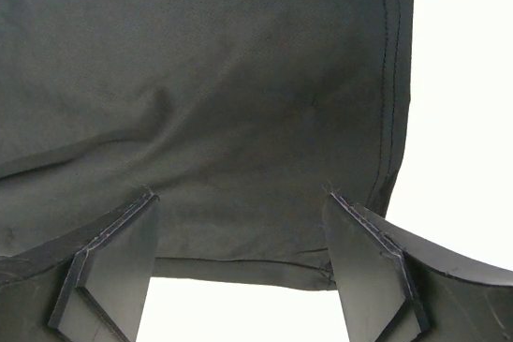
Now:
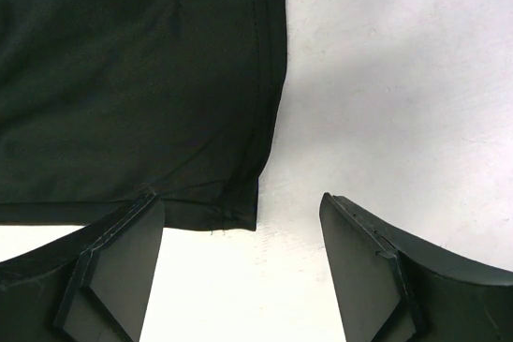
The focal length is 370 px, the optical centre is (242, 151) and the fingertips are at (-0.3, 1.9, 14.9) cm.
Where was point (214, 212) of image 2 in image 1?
[323, 276]
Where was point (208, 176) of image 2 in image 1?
[318, 243]
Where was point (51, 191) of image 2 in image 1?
[179, 248]
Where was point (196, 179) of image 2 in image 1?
[307, 245]
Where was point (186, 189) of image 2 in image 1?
[298, 254]
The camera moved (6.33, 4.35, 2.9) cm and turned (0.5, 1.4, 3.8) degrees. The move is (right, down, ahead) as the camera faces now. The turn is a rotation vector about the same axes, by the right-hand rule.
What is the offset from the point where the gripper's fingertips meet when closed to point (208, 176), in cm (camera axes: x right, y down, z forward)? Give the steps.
Match in image 1: (318, 243)
Lens distortion: small
With the camera's turn undone = (318, 243) rotated by (-0.5, -1.4, -3.8) degrees = (315, 241)
Parallax in x = 315 − 208 = 107 px
Pixels from centre = 315 − 242 = 73 px
Depth = (focal length × move right − pixels from centre × move ahead) / parallax = (370 × 6.33 − 73 × 2.9) / 107 = (2342.1 − 211.7) / 107 = 2130.4 / 107 = 19.9 cm
Right of the camera = (x − centre x) × depth / focal length = (208 − 242) × 19.9 / 370 = -1.8 cm
Down from the camera = (y − centre y) × depth / focal length = (176 − 151) × 19.9 / 370 = 1.3 cm
Offset = (right, down, depth) − fingertips = (-1.8, 1.3, 19.9) − (-0.3, 1.9, 14.9) = (-1.5, -0.6, 5.0) cm
Between the fingers? no
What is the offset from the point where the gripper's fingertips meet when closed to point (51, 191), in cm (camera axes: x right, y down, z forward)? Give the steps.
Match in image 1: (179, 248)
Lens distortion: small
With the camera's turn undone = (179, 248) rotated by (-0.5, -1.4, -3.8) degrees = (176, 256)
Parallax in x = 176 − 51 = 125 px
Pixels from centre = 176 − 242 = -66 px
Depth = (focal length × move right − pixels from centre × move ahead) / parallax = (370 × 6.33 − (-66) × 2.9) / 125 = (2342.1 − (-191.4)) / 125 = 2533.5 / 125 = 20.3 cm
Right of the camera ≈ -10.7 cm
Down from the camera ≈ 2.2 cm
Offset = (right, down, depth) − fingertips = (-10.7, 2.2, 20.3) − (-0.3, 1.9, 14.9) = (-10.4, 0.3, 5.4) cm
Between the fingers? no
